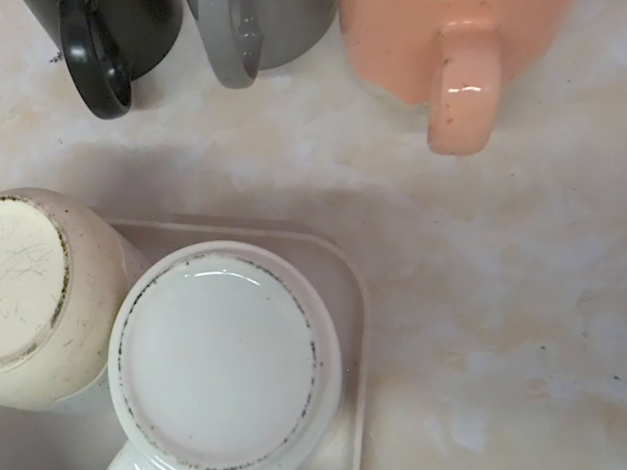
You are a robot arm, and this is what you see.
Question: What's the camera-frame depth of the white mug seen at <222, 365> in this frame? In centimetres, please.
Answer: 19.0 centimetres

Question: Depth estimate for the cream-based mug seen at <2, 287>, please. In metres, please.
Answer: 0.190 metres

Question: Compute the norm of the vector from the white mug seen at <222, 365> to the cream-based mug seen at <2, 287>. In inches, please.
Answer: 3.5 inches

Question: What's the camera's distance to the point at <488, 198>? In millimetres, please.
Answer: 292 millimetres

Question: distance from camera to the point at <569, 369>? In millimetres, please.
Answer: 269 millimetres

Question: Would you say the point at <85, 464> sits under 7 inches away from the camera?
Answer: No

